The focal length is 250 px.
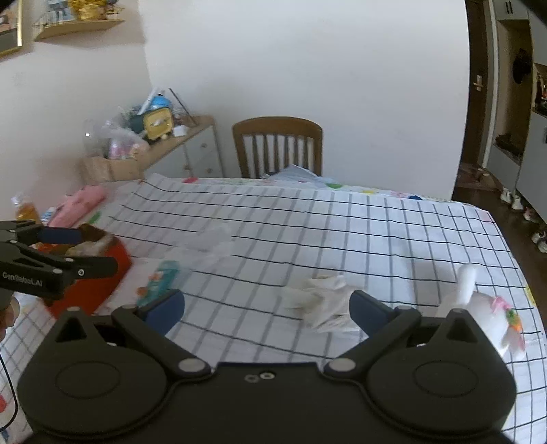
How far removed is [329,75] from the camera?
940 millimetres

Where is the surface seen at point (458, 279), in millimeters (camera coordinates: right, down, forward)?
(196, 48, 207)

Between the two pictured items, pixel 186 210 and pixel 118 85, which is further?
pixel 118 85

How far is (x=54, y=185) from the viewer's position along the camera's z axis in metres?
0.694

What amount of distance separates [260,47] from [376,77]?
0.534m

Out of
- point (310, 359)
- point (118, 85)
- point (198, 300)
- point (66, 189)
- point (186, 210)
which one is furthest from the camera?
point (118, 85)

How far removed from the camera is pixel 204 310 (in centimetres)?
33.0

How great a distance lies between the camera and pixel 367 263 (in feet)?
1.205

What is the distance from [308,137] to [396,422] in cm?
110.3

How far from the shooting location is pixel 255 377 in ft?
0.174

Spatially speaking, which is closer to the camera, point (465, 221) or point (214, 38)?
point (465, 221)

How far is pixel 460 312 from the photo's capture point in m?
0.073

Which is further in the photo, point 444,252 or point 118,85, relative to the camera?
point 118,85

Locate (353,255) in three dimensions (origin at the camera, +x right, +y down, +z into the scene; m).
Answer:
(0.132, 0.034, 0.383)

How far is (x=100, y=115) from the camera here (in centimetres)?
76.1

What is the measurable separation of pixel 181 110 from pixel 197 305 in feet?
3.578

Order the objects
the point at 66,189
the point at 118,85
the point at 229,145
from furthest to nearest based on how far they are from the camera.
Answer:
the point at 229,145
the point at 118,85
the point at 66,189

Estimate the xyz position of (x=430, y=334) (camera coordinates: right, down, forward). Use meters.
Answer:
(0.058, 0.036, 0.073)

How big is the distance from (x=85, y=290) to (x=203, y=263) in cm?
20.6

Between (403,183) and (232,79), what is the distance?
0.989 m

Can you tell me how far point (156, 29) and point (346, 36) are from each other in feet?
3.138

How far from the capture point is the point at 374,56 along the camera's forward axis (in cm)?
82.8

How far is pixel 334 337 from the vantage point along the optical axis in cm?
27.8
